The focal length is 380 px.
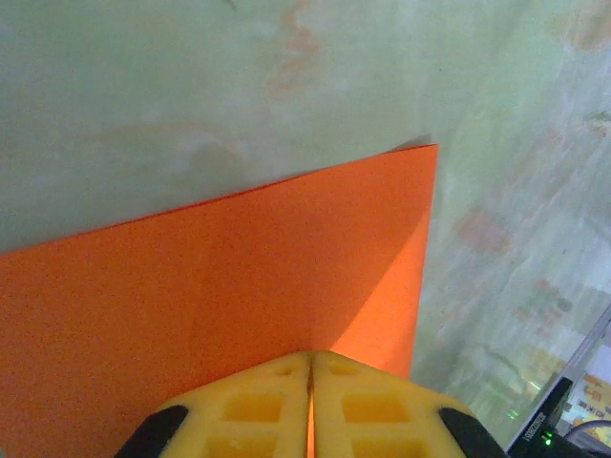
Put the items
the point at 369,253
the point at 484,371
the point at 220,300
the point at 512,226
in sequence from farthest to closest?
the point at 484,371 > the point at 512,226 > the point at 369,253 > the point at 220,300

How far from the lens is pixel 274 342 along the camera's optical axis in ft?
0.27

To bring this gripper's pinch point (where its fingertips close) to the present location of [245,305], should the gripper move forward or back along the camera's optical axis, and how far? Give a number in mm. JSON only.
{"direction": "back", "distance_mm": 22}

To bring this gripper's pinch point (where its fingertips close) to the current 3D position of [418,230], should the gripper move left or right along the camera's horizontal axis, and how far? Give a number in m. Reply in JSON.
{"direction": "right", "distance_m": 0.031}

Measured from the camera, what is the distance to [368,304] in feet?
0.33

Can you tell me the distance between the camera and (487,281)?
0.16 m

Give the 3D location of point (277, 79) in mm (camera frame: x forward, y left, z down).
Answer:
(63, 5, -25)

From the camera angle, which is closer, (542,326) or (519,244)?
(519,244)

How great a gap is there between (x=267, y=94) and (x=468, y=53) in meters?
0.06

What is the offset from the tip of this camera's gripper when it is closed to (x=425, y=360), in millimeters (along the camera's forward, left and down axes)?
(49, -45, 21)

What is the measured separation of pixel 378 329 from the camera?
10.9cm

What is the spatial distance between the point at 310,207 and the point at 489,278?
11.8 centimetres

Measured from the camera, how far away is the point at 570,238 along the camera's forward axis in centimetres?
23.6

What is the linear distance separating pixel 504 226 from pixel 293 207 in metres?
0.12

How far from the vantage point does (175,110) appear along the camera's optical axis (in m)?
0.05

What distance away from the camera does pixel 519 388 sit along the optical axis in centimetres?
28.4

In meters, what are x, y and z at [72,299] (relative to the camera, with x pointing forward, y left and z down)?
(0.053, 0.033, 0.010)

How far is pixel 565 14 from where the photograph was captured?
127 mm

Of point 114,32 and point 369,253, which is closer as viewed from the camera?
point 114,32

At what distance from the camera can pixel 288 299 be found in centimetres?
8.0

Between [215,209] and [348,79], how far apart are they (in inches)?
1.44

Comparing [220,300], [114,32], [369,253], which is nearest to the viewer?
[114,32]

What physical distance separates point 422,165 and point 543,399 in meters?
0.41

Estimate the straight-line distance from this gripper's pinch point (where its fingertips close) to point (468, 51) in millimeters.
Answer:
87

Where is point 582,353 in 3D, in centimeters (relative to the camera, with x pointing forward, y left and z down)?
(47.0, -35.1, 15.8)
